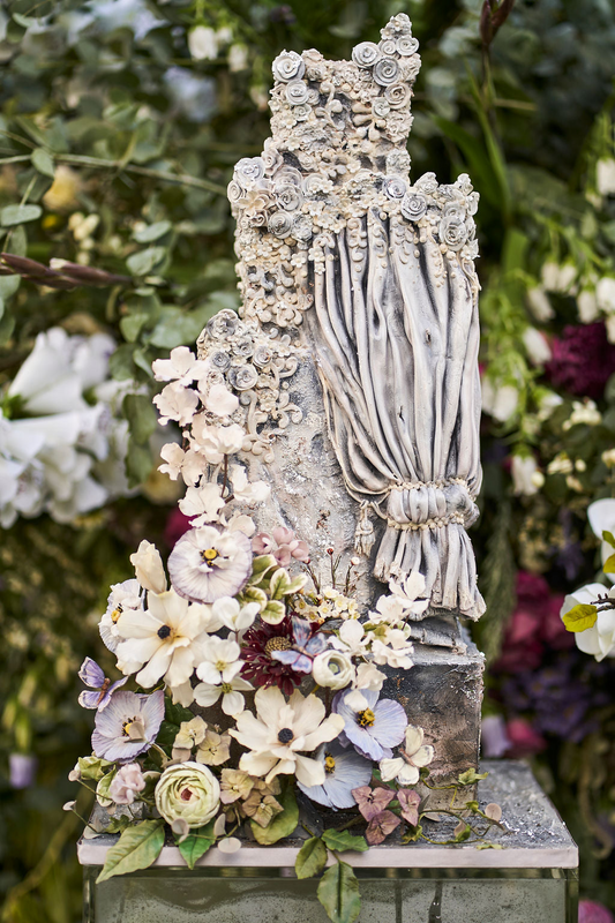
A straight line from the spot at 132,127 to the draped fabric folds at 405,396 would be 42.2 centimetres long.
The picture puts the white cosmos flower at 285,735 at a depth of 79.5 centimetres.
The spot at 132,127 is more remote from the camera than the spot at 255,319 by 24.1 centimetres.
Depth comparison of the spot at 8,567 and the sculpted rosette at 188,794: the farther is the spot at 8,567.
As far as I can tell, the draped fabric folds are 87.9 centimetres from the camera.
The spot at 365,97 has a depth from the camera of 89.0 centimetres.
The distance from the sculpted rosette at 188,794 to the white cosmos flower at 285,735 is 7.4 centimetres.
